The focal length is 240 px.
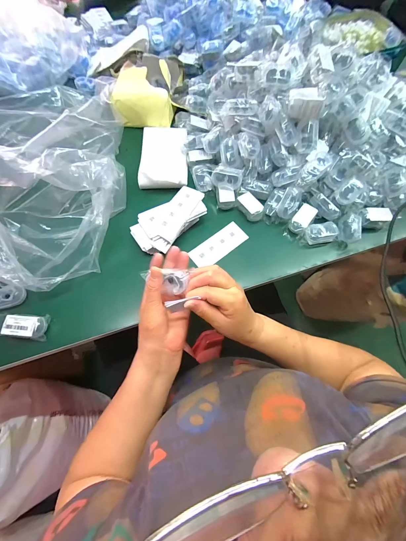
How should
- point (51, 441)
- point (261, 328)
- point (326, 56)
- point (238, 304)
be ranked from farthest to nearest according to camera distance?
point (51, 441) → point (326, 56) → point (261, 328) → point (238, 304)

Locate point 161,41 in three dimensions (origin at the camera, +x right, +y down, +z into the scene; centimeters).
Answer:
(-12.4, -68.8, 72.1)

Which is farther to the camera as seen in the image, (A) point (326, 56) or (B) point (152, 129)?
(B) point (152, 129)

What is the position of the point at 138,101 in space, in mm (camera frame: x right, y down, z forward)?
(-155, -405, 574)

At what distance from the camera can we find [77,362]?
0.990m

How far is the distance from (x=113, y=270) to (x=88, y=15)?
937mm

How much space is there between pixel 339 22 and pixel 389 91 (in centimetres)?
54.2

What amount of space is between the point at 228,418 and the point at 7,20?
114.2 centimetres

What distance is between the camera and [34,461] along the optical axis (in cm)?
65.5

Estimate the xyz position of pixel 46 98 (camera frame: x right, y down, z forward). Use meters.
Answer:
(-0.428, -0.470, 0.654)

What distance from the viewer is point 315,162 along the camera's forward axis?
1.603 feet

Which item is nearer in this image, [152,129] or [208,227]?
[208,227]

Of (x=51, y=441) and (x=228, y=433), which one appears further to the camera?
(x=51, y=441)

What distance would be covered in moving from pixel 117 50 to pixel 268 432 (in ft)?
3.204

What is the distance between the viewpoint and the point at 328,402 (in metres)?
0.265

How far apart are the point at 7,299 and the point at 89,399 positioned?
27.20 inches

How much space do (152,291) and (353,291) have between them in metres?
0.931

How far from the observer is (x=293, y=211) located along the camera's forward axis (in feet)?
1.674

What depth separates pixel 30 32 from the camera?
2.342 ft

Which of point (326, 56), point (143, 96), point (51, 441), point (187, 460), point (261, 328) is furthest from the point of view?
point (51, 441)

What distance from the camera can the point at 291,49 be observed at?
0.555 meters

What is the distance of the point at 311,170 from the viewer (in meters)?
0.484

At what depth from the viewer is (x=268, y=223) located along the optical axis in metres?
0.522
